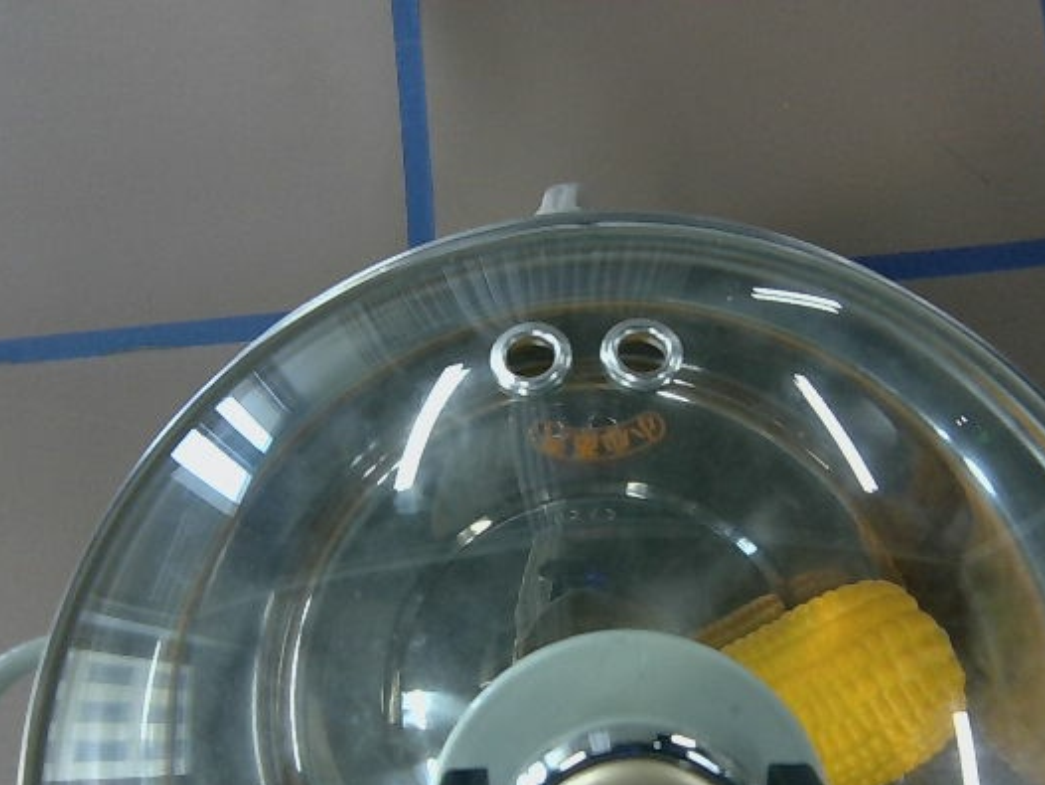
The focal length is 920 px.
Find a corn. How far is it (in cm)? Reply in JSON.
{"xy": [863, 666], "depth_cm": 23.1}
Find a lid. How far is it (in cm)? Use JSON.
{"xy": [541, 432], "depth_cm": 25.2}
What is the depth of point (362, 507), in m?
0.245
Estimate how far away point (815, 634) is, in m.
0.238
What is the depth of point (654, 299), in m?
0.219
